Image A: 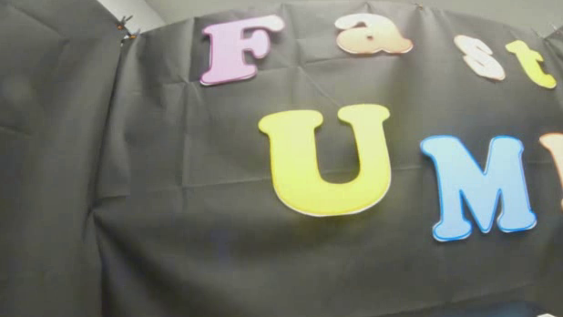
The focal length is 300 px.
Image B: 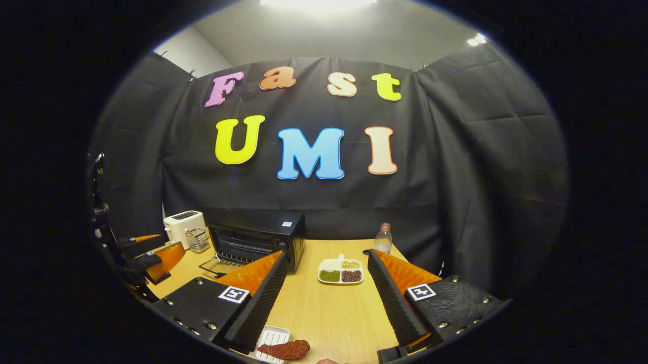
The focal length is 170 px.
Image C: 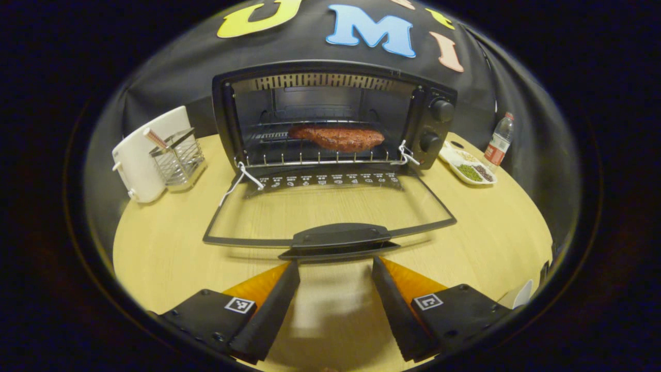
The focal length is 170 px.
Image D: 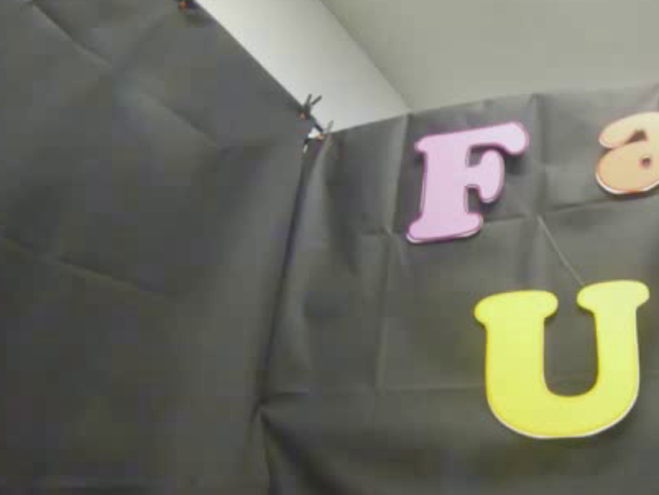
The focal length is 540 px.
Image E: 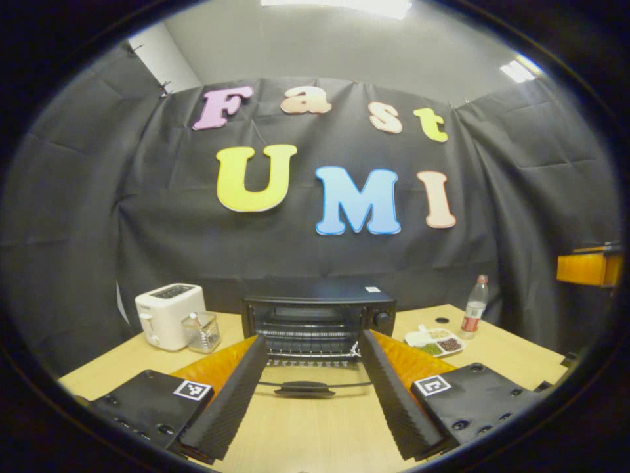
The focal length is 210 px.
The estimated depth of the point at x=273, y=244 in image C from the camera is 0.143m.
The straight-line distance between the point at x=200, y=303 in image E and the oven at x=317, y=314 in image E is 0.401m.
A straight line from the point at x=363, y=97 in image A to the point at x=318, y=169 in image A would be 0.297m long.
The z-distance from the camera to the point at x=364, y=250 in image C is 0.153m.
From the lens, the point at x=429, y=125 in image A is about 0.773m away.
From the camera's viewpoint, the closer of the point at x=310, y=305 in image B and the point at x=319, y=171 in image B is the point at x=310, y=305 in image B.
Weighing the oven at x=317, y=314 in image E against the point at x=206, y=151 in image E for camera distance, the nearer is the oven at x=317, y=314 in image E.
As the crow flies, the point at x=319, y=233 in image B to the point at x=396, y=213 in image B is 0.414m.
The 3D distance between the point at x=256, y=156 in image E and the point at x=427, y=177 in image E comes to 0.813m.
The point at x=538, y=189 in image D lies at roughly 1.169m from the camera.
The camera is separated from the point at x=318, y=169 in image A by 0.758m.
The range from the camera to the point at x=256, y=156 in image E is 0.840m.
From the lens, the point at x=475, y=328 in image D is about 1.049m away.
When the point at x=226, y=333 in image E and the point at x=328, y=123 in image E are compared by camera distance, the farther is the point at x=328, y=123 in image E.
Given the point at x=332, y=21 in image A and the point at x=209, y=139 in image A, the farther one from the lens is the point at x=332, y=21 in image A.
